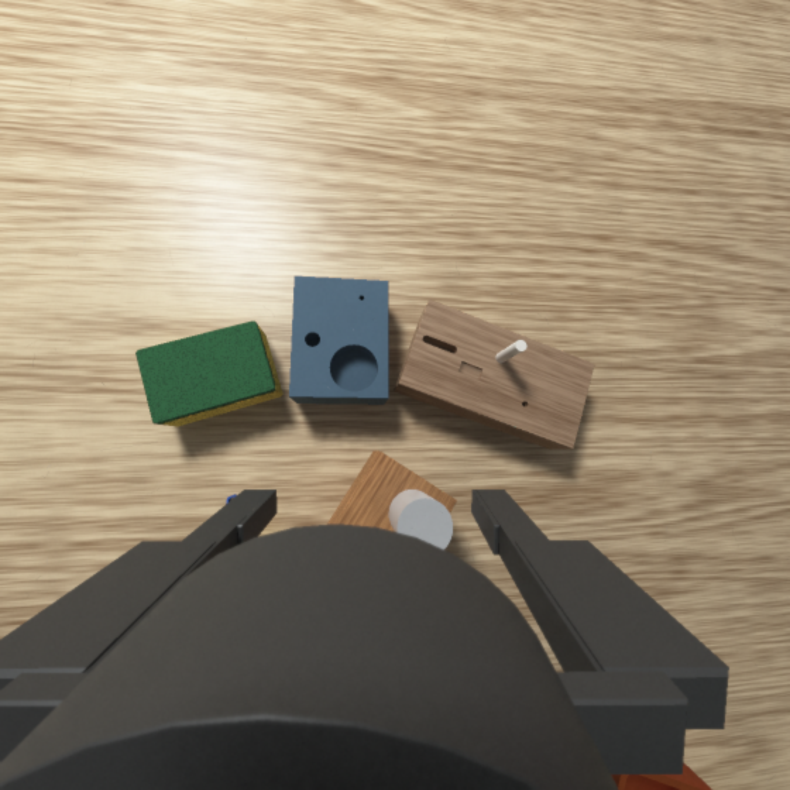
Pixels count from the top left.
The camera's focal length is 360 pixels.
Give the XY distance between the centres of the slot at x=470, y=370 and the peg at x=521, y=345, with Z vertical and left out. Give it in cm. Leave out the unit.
2.9
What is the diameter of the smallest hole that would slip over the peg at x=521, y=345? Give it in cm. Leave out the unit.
0.9
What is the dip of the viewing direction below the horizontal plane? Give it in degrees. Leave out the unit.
79
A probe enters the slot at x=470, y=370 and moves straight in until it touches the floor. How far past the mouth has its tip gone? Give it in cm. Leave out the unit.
0.4
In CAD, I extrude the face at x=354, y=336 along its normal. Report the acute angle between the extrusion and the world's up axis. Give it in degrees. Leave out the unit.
1
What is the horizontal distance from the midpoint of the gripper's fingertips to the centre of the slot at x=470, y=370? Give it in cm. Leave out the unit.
12.4
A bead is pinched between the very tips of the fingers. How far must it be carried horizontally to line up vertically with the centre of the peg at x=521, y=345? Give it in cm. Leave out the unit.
15.2
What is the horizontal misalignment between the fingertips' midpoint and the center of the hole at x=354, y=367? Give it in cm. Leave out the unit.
8.7
